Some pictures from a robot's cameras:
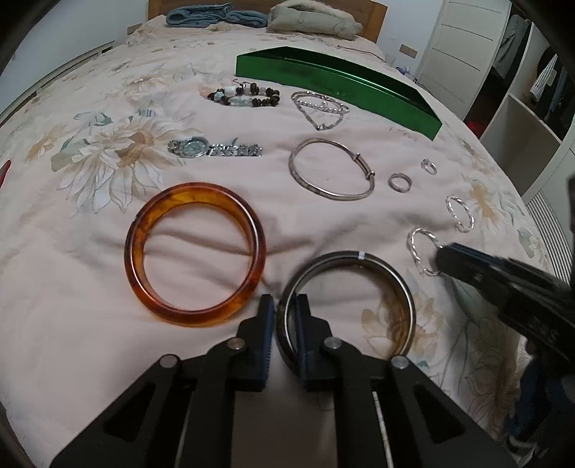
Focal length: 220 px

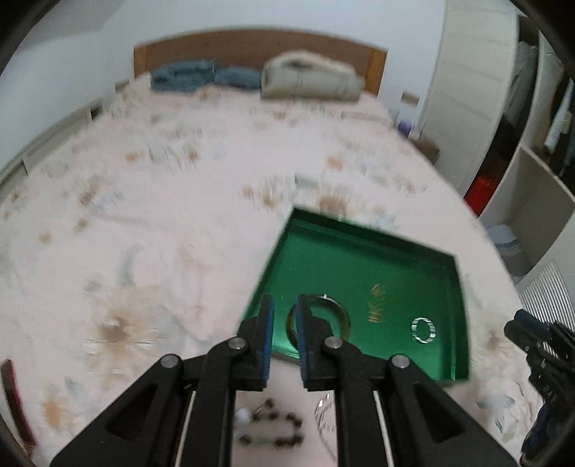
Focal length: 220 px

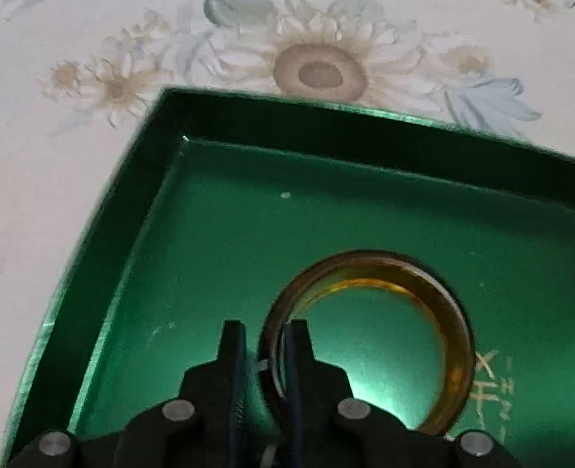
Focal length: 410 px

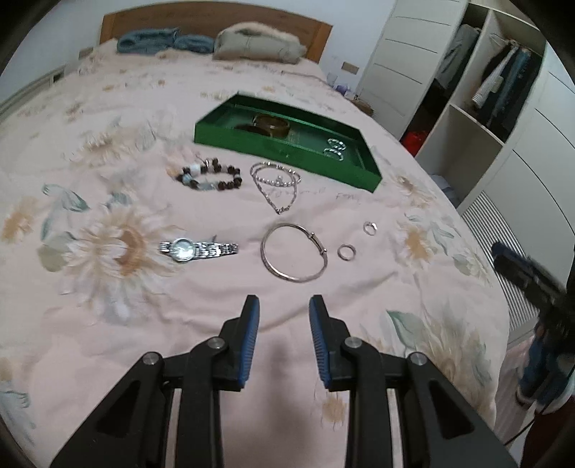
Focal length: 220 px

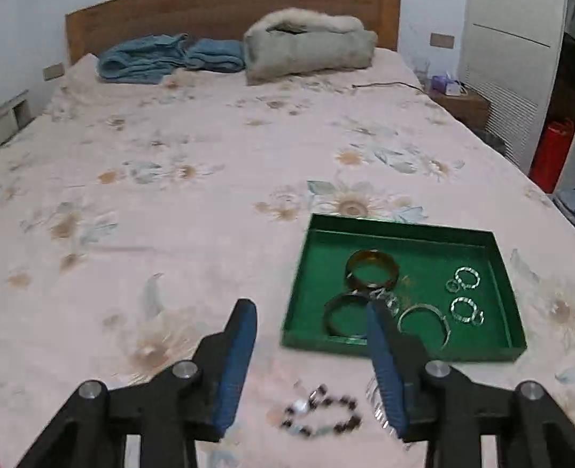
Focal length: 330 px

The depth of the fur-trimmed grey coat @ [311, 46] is 44.5 inches.
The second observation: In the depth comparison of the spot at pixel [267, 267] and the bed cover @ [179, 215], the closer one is the spot at pixel [267, 267].
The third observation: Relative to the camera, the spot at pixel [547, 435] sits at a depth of 4.7 inches.
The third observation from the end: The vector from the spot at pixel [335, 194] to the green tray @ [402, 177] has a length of 1.3 inches.
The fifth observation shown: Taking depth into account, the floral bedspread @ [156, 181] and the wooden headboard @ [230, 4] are 49.1 inches apart.
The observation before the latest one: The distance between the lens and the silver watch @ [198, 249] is 7.4 inches.
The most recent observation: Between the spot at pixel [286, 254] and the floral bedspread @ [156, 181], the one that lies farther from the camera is the floral bedspread @ [156, 181].
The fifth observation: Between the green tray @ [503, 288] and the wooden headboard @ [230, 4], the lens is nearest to the green tray.
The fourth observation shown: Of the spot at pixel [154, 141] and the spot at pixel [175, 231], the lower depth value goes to the spot at pixel [175, 231].
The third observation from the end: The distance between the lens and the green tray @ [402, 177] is 6.9 inches.
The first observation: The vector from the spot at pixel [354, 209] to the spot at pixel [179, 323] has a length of 4.8 inches.
